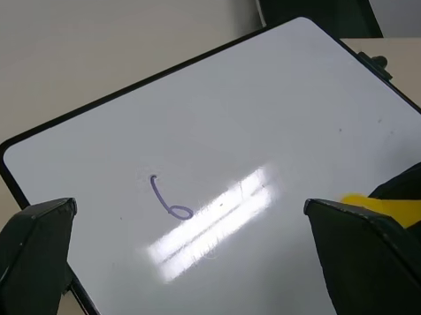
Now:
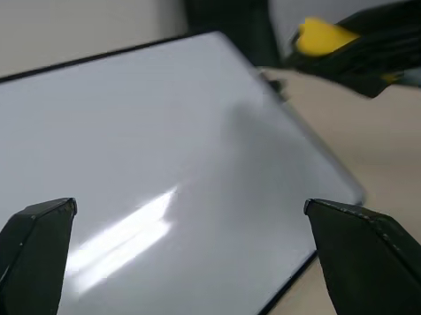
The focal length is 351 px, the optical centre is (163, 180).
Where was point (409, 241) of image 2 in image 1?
on the gripper
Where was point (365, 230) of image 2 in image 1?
on the gripper
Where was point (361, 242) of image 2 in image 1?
on the gripper
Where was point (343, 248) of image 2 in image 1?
on the gripper
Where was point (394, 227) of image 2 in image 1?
on the gripper
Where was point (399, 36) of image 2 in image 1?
out of view
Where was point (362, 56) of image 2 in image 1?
out of view
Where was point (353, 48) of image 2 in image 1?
out of view
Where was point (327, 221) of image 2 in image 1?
on the gripper
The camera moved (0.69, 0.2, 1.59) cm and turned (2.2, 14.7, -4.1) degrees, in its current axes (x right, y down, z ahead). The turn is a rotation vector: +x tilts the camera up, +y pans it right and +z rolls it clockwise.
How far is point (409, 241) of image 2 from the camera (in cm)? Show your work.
Match in image 1: it moves with the camera, so can't triangulate
Depth ≈ 7.0 cm
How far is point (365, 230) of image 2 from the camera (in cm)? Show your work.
Match in image 1: it moves with the camera, so can't triangulate
Depth ≈ 7.6 cm
